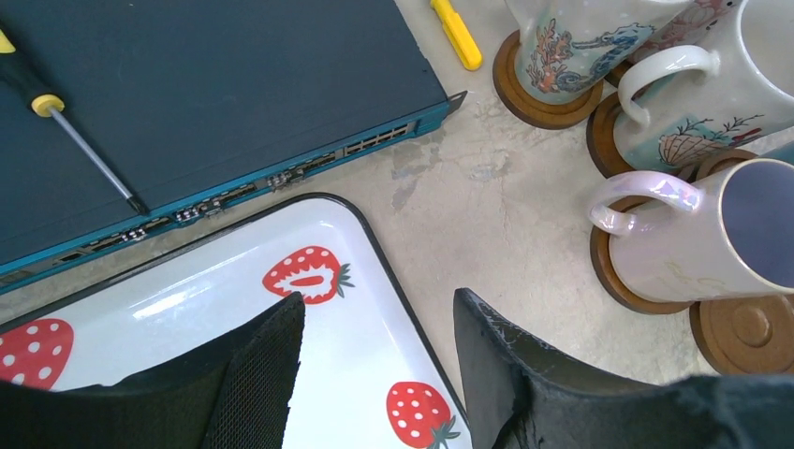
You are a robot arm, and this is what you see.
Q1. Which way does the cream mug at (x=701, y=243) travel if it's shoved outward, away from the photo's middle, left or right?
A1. right

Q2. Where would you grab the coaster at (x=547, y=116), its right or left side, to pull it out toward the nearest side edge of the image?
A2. right

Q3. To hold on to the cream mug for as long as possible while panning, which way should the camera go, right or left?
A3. right

